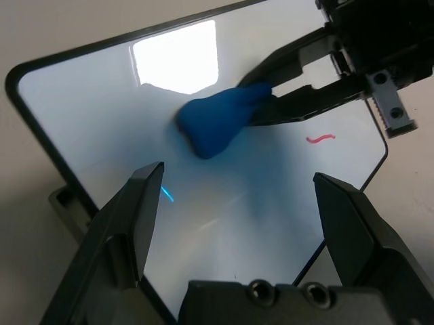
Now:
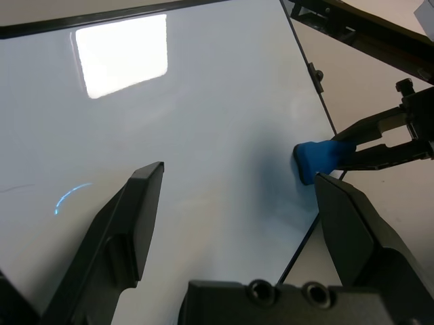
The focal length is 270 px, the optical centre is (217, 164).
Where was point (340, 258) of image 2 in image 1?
on the gripper
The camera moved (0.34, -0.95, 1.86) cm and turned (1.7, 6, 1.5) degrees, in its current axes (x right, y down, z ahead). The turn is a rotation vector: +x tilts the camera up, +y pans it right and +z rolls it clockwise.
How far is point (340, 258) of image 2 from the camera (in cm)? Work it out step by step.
Same point in image 1: it moves with the camera, so can't triangulate
Depth ≈ 9.7 cm
